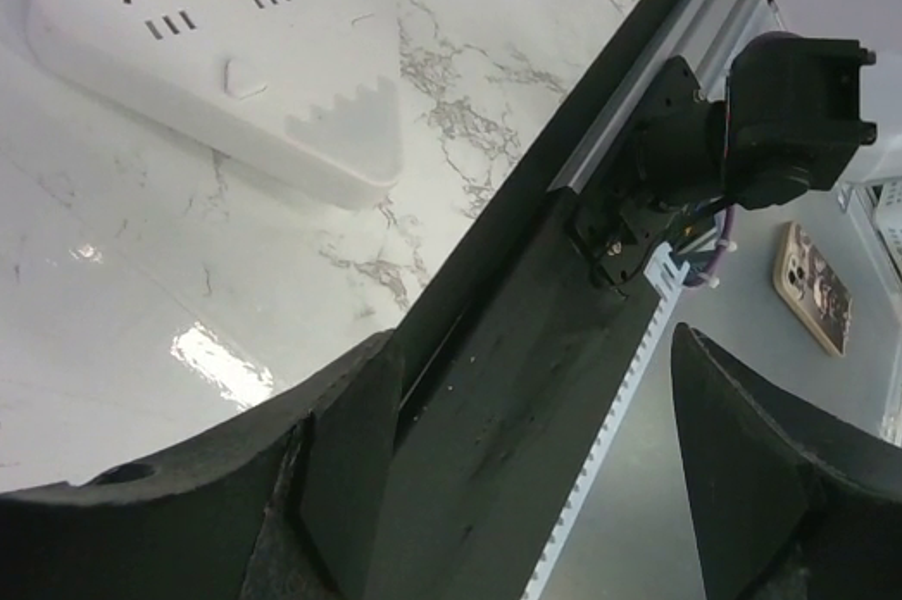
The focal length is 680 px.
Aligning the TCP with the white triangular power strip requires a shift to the left.
